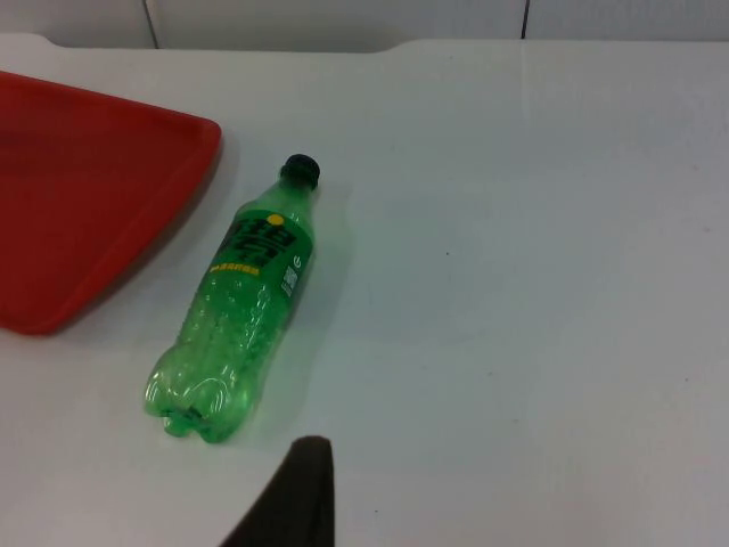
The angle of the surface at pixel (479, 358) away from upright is 90°.
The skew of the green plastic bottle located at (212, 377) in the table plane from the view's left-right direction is 73°.
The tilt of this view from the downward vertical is 42°.
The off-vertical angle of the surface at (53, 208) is 89°.
